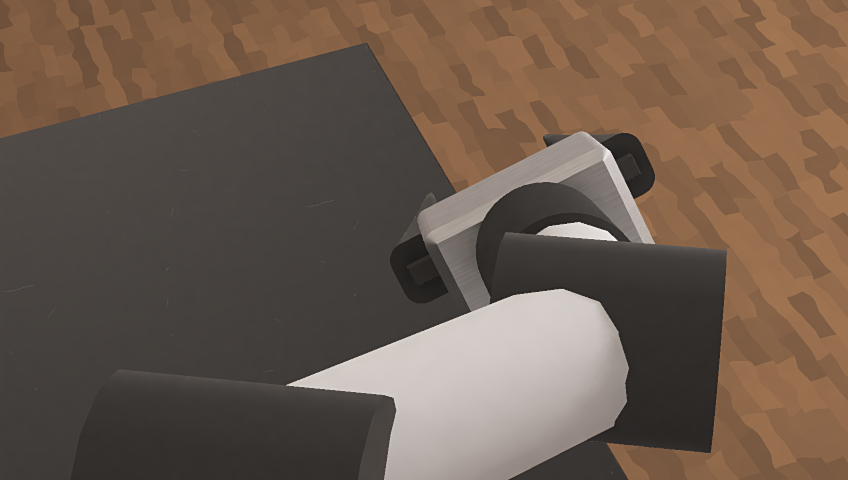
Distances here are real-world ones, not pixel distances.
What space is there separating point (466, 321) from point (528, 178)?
195mm

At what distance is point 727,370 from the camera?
6.676 feet

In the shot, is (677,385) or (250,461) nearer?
(250,461)

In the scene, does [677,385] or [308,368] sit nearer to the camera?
[677,385]

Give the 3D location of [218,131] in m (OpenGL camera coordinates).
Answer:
(-0.171, 0.090, -1.393)

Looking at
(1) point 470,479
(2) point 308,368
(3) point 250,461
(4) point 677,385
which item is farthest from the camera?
(2) point 308,368

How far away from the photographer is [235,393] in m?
0.381

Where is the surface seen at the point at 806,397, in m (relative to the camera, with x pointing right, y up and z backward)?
(0.456, -0.188, -1.997)

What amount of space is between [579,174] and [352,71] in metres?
0.842

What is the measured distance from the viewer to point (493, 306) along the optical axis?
0.454 meters

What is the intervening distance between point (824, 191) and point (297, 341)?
48.64 inches

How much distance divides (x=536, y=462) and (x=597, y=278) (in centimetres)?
5.6

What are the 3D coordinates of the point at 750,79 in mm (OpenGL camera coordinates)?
(477, 235, -2450)

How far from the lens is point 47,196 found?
134.3 centimetres

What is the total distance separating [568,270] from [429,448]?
86mm

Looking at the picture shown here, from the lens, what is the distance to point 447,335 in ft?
1.411

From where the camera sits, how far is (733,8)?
2.582m

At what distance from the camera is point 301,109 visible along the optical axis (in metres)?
1.409

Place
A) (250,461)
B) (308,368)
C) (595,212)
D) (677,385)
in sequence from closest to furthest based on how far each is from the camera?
1. (250,461)
2. (677,385)
3. (595,212)
4. (308,368)

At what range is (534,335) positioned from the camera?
1.441 ft

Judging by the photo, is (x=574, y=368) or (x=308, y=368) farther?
(x=308, y=368)

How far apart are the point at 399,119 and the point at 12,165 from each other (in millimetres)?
320

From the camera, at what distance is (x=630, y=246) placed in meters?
0.478
